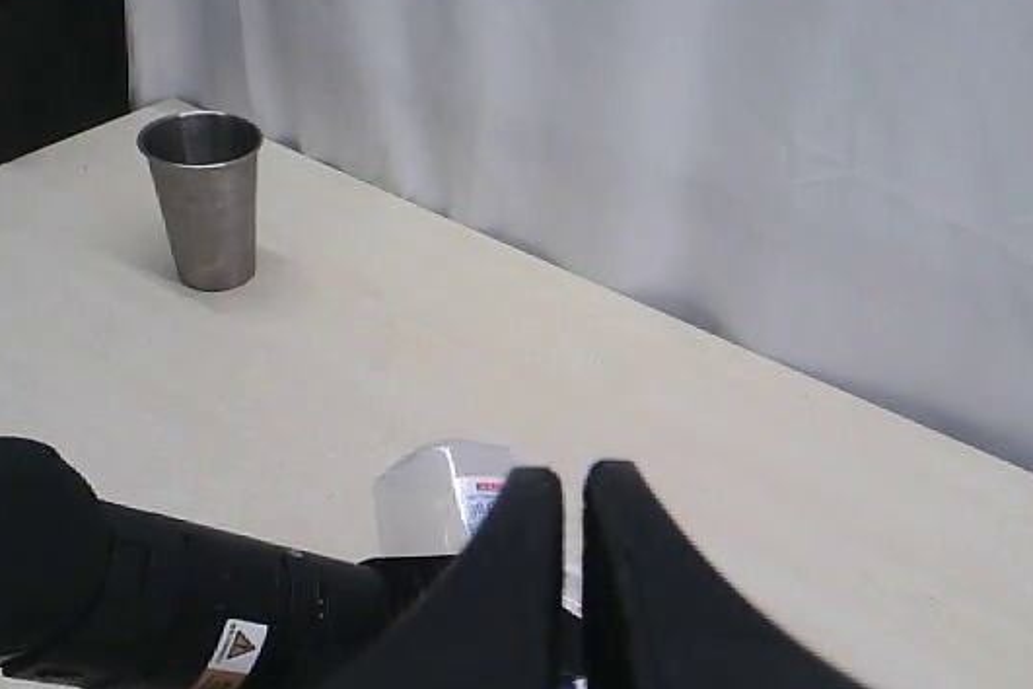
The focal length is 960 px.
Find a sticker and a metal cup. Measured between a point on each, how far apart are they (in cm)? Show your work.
Sticker: at (240, 645), depth ≈ 31.5 cm
Metal cup: at (201, 152), depth ≈ 78.3 cm
Difference in the image plane ≈ 29.6 cm
Depth difference = 78.3 − 31.5 = 46.8 cm
Straight-line distance = √(difference in the image plane² + depth difference²) = √(29.6² + 46.8²) = 55.4 cm
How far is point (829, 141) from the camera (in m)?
0.700
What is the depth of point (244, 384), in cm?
69.9
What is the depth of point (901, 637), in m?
0.595
